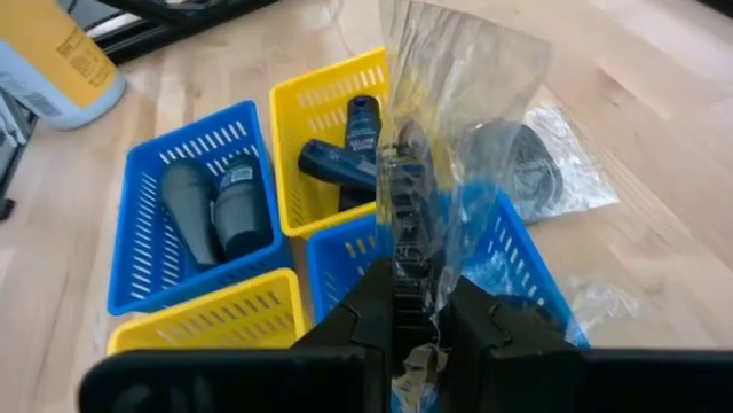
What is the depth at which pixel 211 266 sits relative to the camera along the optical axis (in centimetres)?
25.0

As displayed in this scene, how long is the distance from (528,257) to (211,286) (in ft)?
0.572

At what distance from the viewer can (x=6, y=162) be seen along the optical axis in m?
0.447

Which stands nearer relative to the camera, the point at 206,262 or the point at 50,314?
the point at 206,262

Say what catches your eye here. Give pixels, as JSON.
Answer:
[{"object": "clear wrapper", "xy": [441, 138]}]

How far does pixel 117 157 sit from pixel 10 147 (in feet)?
0.626

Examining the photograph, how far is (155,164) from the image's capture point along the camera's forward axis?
30.7 cm

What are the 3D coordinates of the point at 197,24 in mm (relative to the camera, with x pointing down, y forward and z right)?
(-259, 517, -240)

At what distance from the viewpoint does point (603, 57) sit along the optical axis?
31.4cm

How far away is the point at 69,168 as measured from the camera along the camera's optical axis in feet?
1.354

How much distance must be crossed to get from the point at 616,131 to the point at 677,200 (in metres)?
0.066

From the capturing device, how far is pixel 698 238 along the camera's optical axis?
0.216m

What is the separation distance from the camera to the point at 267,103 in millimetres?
391

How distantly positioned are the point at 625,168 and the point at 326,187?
0.705 ft

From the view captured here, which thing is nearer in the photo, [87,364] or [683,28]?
[87,364]

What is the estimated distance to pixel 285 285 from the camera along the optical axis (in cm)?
20.7

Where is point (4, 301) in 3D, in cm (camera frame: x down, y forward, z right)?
(8.0, 32.1, -31.8)

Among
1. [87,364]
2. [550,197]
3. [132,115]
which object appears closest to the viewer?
[550,197]
